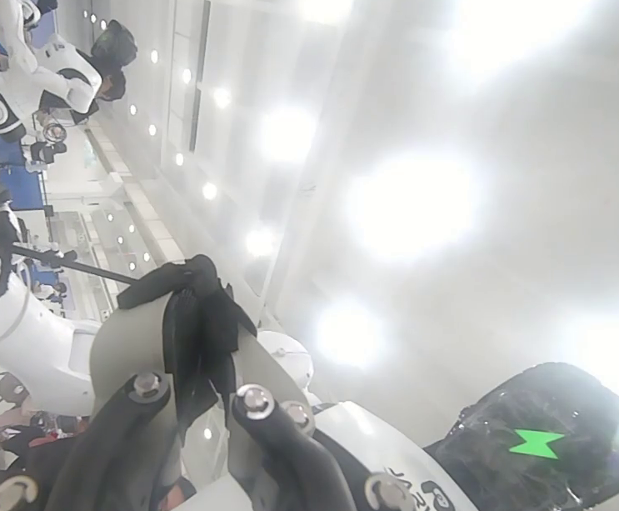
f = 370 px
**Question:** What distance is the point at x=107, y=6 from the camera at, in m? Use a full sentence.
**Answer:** The distance between the lens and the point at x=107, y=6 is 6.61 m.

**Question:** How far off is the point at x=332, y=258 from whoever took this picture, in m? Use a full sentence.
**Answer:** The point at x=332, y=258 has a depth from the camera of 4.76 m.

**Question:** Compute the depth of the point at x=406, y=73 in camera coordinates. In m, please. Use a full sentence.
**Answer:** The distance between the camera and the point at x=406, y=73 comes out to 4.09 m.

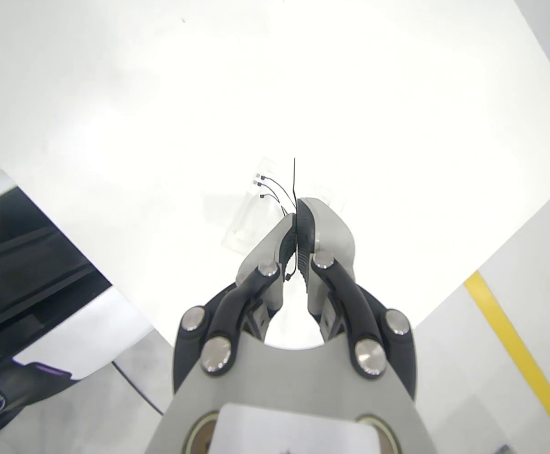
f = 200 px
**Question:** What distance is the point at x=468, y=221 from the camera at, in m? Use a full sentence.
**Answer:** The distance between the lens and the point at x=468, y=221 is 0.24 m.

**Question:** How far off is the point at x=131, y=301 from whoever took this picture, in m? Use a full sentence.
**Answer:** The point at x=131, y=301 has a depth from the camera of 0.24 m.

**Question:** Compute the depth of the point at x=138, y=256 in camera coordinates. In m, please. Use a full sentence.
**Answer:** The distance between the camera and the point at x=138, y=256 comes out to 0.24 m.

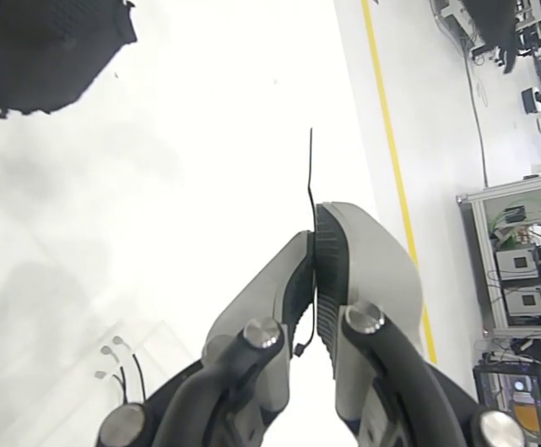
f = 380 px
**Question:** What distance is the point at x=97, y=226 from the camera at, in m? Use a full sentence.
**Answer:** The distance between the lens and the point at x=97, y=226 is 0.26 m.

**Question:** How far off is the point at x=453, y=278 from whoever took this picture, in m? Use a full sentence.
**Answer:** The point at x=453, y=278 has a depth from the camera of 2.68 m.

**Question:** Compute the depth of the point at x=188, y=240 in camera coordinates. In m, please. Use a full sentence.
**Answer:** The distance between the camera and the point at x=188, y=240 comes out to 0.31 m.

